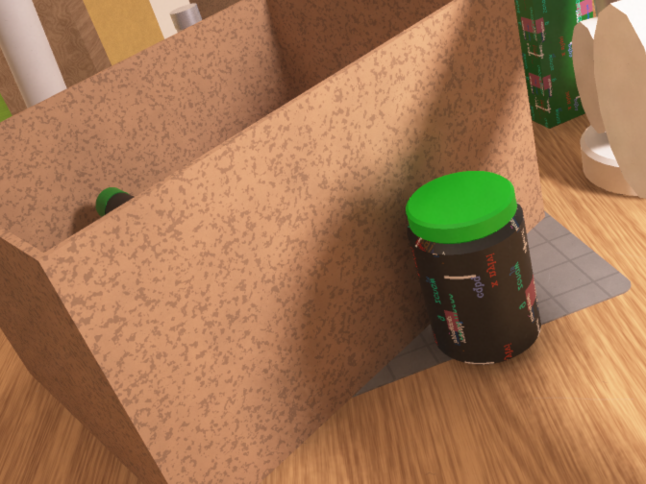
When the jar seen at (474, 266) and the surface at (217, 4) are compared by distance to the camera, the closer is the jar seen at (474, 266).
When the surface at (463, 56) and the surface at (292, 174) are compared by distance to the camera, the closer is the surface at (292, 174).
When the surface at (62, 54) and the surface at (612, 439) are compared by distance to the camera, the closer is the surface at (612, 439).
Seen from the camera, the surface at (199, 356) lies at a depth of 419 millimetres.
